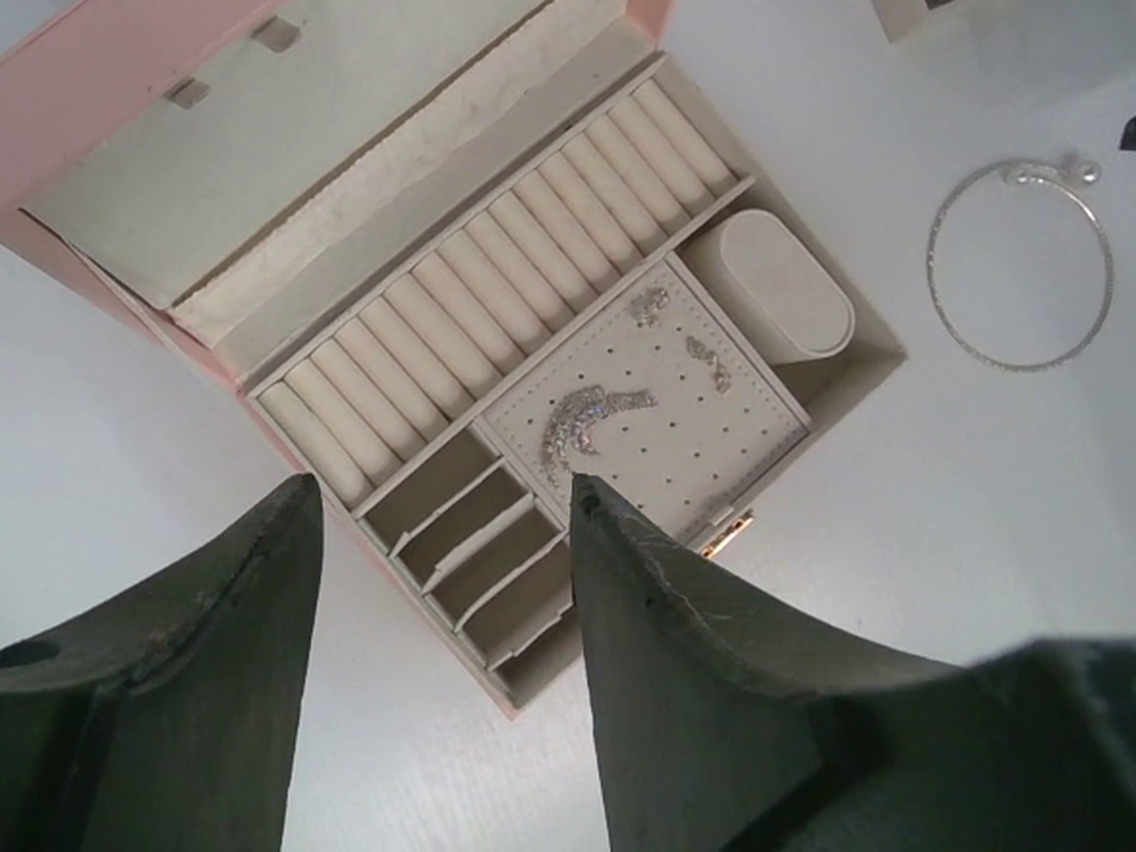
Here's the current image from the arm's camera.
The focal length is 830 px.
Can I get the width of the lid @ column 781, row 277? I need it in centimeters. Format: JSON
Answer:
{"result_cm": 3.0}
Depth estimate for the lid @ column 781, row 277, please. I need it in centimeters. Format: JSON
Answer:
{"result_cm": 34.2}
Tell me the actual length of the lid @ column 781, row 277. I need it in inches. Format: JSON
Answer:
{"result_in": 2.7}
